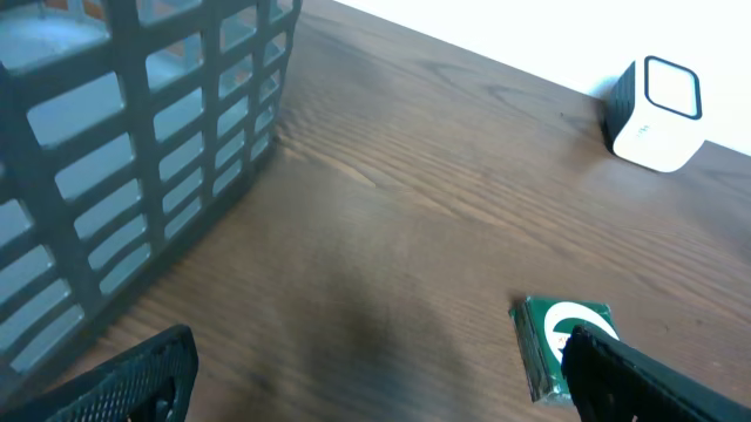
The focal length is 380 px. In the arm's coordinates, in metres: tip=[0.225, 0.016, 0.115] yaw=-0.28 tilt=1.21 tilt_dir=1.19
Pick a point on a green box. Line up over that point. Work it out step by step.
Green box: at (546, 317)
Spot straight below the gripper: below the image
Offset right in the image ≈ 0.140 m
Offset up in the image ≈ 0.077 m
Image right, in the arm's axes = (cos(yaw), sin(yaw)) = (cos(-0.28), sin(-0.28)) = (0.961, -0.276)
Image up, in the arm's axes = (-sin(yaw), cos(yaw)) = (0.276, 0.961)
Move = offset right × image right + offset up × image up = 0.140 × (0.961, -0.276) + 0.077 × (0.276, 0.961) = (0.156, 0.035) m
New position = tip + move = (0.225, 0.016) + (0.156, 0.035) = (0.381, 0.051) m
Length of the move = √(0.156² + 0.035²) = 0.160 m
Lined up to begin with (within 0.02 m)? 0.160 ≥ 0.02, so no
